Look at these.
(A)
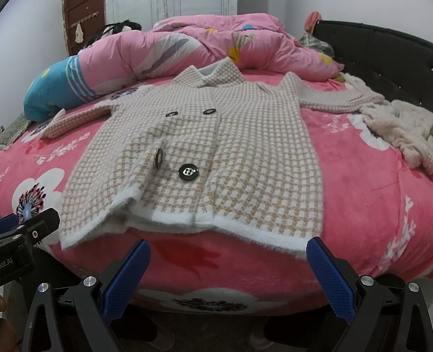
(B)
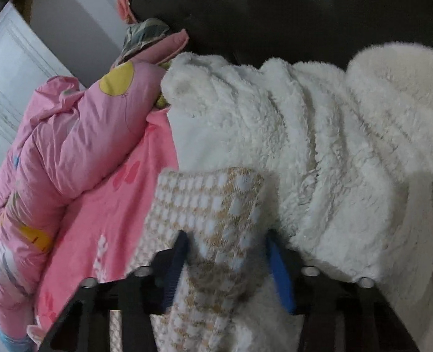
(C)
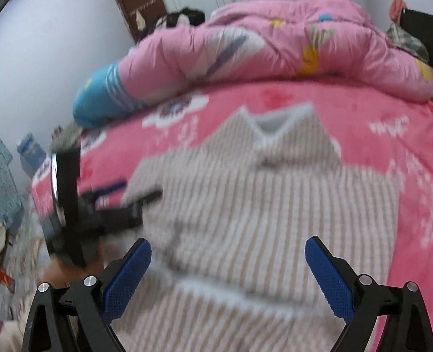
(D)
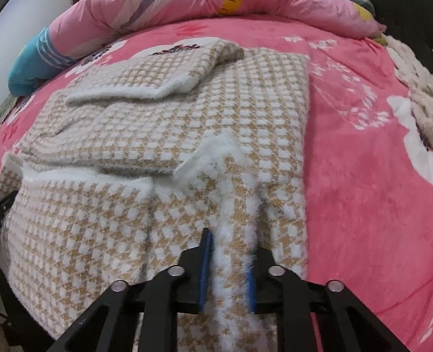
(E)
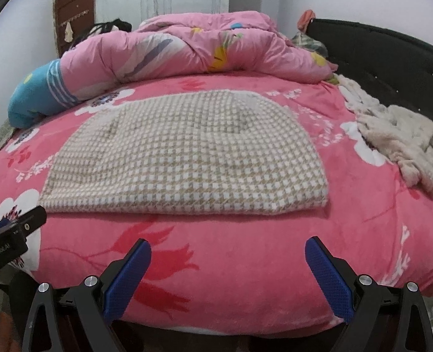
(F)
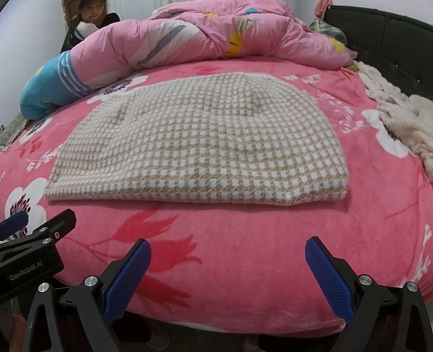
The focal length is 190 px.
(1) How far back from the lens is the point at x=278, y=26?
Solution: 56.6 cm
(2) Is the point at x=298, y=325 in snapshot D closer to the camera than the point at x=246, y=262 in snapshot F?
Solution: yes
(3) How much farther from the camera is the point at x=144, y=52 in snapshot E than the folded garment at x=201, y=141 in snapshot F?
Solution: 38.3 cm
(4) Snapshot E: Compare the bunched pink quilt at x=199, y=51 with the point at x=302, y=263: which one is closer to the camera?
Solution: the point at x=302, y=263
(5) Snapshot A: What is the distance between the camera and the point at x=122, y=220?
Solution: 20.4 cm
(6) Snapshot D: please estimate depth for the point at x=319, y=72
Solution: 23.5 cm
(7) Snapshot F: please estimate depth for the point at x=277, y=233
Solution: 18.3 cm
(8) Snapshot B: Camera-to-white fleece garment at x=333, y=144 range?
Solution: 9.8 cm
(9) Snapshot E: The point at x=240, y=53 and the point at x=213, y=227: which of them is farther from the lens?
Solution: the point at x=240, y=53
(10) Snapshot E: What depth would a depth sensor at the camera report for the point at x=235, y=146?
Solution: 27.3 cm
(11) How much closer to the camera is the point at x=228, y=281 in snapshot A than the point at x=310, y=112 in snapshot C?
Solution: 5.9 cm
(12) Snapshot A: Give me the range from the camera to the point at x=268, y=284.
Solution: 19.3 cm
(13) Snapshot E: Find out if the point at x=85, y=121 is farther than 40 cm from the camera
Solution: yes
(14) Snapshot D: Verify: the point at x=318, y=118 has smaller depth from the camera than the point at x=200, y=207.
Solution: no
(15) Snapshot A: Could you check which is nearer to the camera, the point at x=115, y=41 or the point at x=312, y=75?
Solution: the point at x=115, y=41
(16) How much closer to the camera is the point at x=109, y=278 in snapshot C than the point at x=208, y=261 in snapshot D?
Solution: 2.4 cm
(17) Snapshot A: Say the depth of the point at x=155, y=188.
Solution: 23.1 cm
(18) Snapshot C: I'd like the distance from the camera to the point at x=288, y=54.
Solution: 47.7 cm
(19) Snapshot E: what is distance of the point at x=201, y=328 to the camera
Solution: 17.6 cm
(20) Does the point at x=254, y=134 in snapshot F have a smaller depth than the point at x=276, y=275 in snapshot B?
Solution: no
